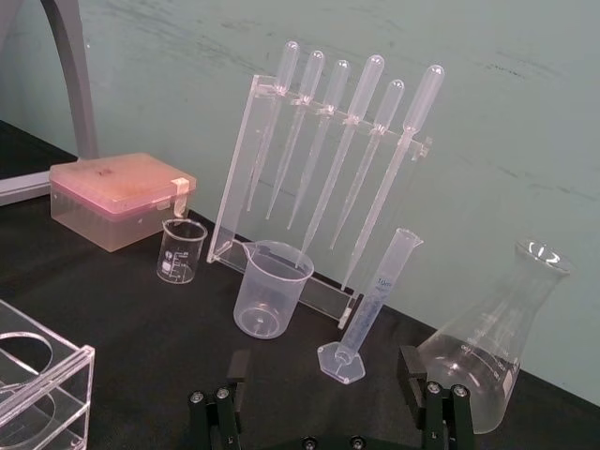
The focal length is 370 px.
(1) Estimate the distance between the camera and the surface at (570, 322).
A. 273 cm
B. 580 cm
C. 128 cm
D. 60 cm
Solution: D. 60 cm
(2) Okay, how far behind the surface at (246, 292) does the surface at (148, 246) sit?
A. 10 cm
B. 7 cm
Solution: B. 7 cm
(3) Tell which is farther away: the surface at (428, 33) or the surface at (273, 332).
A. the surface at (273, 332)
B. the surface at (428, 33)
Solution: B. the surface at (428, 33)
(4) what depth is the surface at (4, 347) at
A. 11 cm
B. 16 cm
C. 33 cm
D. 23 cm
Solution: D. 23 cm
(5) quick q: the surface at (126, 379) under 40 cm from the cam?
A. No
B. Yes
Solution: B. Yes
